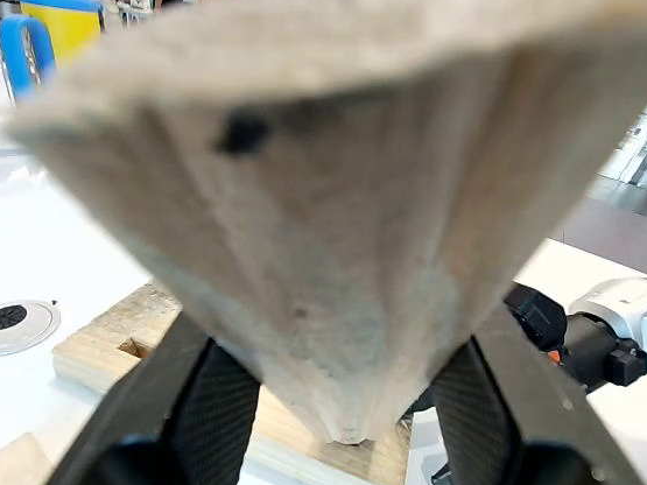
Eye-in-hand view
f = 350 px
Checking: how far is the spot at (589, 302) from my camera right now in cm?
Approximately 23.9 centimetres.
Is it more than 5 centimetres from the camera to the spot at (340, 72)? Yes or no?
No
Who's farther from the camera here, the spot at (395, 386) or the spot at (588, 308)?
The spot at (588, 308) lies farther out.
Along the viewing direction, how far away is the spot at (367, 464) in cm?
Its depth is about 20.1 centimetres.
